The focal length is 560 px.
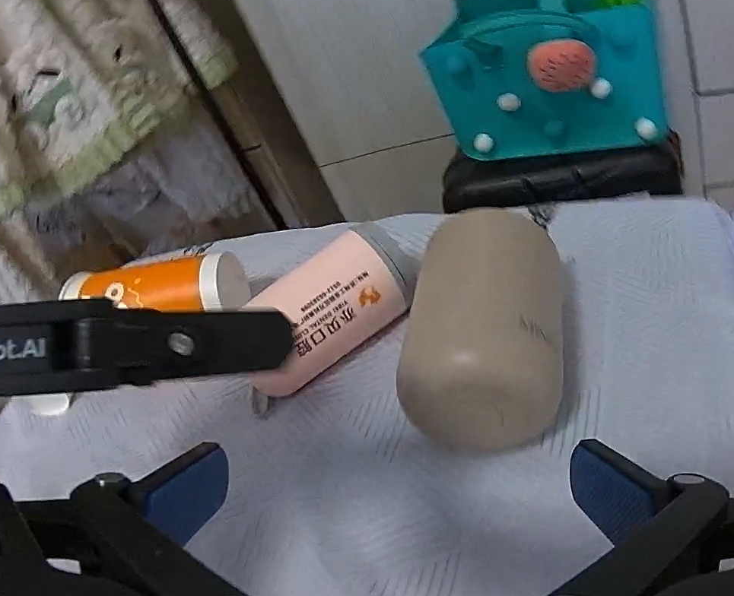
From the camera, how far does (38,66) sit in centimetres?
69.2

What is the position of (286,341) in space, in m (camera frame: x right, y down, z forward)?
(-0.022, 0.012, 0.153)

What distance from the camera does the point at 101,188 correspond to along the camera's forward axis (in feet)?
4.423

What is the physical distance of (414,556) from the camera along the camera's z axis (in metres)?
0.243

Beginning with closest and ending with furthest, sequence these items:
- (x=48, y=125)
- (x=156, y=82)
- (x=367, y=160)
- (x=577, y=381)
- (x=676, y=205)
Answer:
(x=577, y=381) < (x=676, y=205) < (x=48, y=125) < (x=156, y=82) < (x=367, y=160)

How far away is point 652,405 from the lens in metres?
0.252

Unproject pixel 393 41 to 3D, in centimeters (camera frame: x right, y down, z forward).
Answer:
(4.1, -43.5, 88.9)

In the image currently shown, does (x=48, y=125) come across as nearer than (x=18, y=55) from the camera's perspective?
No

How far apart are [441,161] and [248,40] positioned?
46.1 cm

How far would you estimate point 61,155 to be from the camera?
77.2cm

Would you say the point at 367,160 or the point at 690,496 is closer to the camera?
the point at 690,496

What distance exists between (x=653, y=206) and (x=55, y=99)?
0.801m

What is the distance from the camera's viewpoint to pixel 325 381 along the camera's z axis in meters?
0.353

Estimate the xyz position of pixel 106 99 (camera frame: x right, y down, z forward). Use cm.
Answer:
(-40.0, -30.4, 76.6)

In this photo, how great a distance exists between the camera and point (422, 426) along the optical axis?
0.863ft

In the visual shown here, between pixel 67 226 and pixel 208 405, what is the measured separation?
4.702ft

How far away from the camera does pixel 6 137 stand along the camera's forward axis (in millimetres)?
685

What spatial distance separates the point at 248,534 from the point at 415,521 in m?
0.095

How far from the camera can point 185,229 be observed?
1.241 metres

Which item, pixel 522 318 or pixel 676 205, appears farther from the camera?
pixel 676 205

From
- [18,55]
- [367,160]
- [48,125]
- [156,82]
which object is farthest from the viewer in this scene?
[367,160]

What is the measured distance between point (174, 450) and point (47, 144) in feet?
2.113

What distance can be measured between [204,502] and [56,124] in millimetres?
828
